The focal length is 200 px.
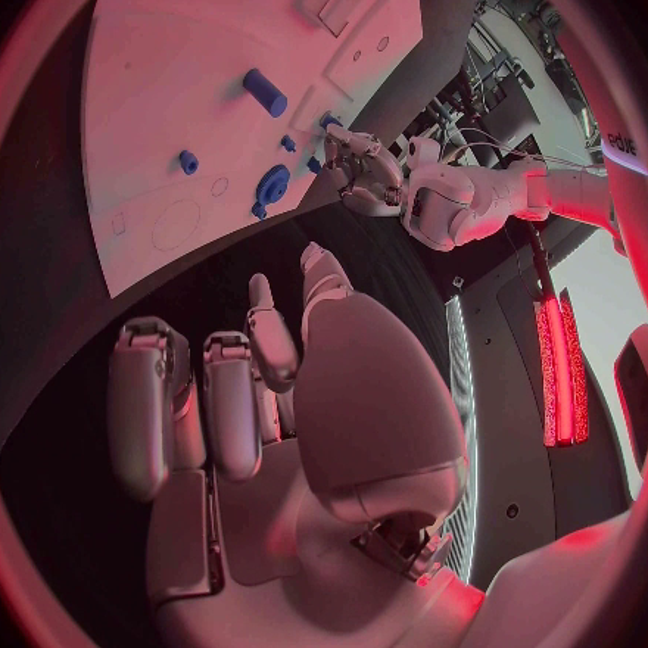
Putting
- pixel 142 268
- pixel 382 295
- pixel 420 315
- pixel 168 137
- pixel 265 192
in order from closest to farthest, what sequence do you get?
pixel 168 137, pixel 142 268, pixel 265 192, pixel 382 295, pixel 420 315

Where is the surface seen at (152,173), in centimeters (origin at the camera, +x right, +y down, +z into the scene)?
(-12.5, -8.9, 9.5)

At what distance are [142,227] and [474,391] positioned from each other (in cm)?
193.2

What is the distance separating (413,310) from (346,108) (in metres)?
1.51

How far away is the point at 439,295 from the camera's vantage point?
7.848ft

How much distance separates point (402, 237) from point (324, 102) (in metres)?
2.36

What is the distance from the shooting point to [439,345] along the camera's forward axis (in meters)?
1.74

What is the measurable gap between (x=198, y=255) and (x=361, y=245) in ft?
4.07

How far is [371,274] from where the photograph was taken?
1283 mm

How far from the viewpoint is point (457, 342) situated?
6.086ft

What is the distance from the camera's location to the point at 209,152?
129mm

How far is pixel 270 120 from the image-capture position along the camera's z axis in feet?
0.54

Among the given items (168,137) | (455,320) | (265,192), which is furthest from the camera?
(455,320)

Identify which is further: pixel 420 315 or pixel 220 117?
pixel 420 315

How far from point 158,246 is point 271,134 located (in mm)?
165

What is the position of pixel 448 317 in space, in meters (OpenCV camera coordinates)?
(1.573, -0.063, 2.230)

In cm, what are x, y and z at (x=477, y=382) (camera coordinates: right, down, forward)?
(130.7, 39.6, 136.8)

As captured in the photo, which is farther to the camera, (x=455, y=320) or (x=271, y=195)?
(x=455, y=320)

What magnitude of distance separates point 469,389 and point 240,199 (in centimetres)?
186.3

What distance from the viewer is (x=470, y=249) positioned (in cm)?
216.4

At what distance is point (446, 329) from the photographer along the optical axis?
213.7 cm

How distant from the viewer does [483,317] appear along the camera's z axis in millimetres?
1762

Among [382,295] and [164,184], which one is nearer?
[164,184]
